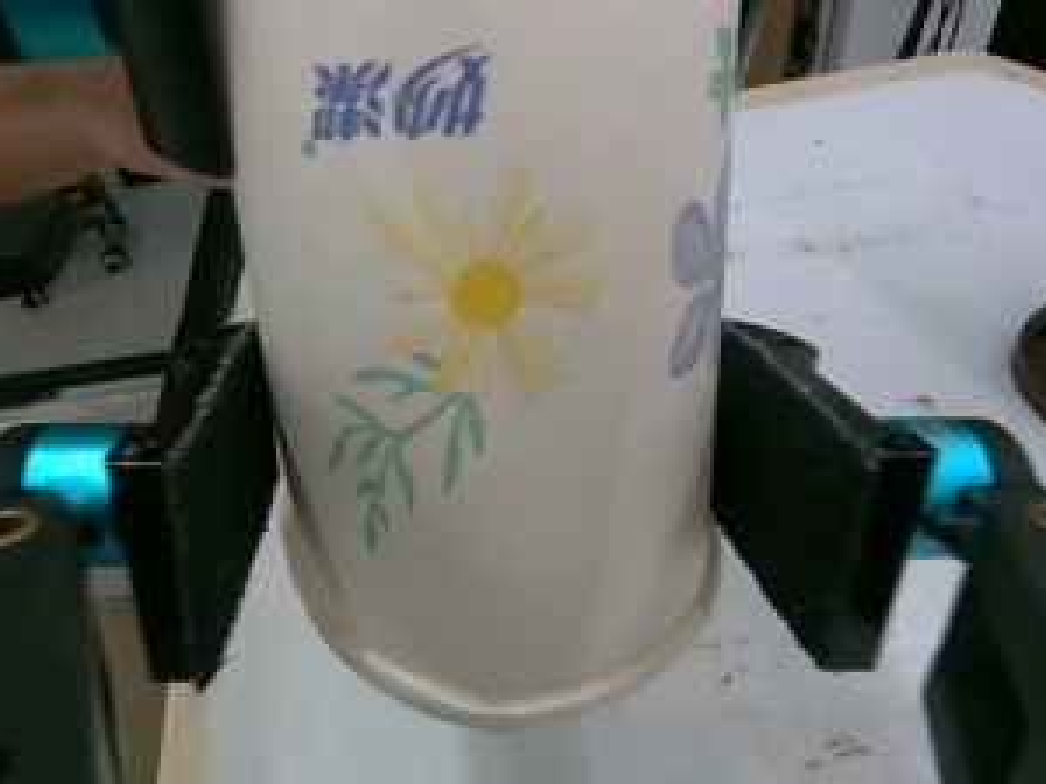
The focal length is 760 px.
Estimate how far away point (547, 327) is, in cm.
7.9
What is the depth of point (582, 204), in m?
0.075
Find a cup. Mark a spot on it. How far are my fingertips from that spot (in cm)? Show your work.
Where the fingertips would meet: pixel (486, 463), depth ≈ 11.2 cm
Cup: pixel (484, 141), depth ≈ 7.2 cm
Ahead = object depth - fingertip depth = 7.2 - 11.2 = -4.0 cm
Right of the fingertips ≈ -0.3 cm
Down from the fingertips ≈ -3.3 cm
Straight-line distance = sqrt(ahead^2 + right^2 + down^2) = sqrt((-4.0)^2 + (-0.3)^2 + (-3.3)^2) = 5.2 cm
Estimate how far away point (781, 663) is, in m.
0.204
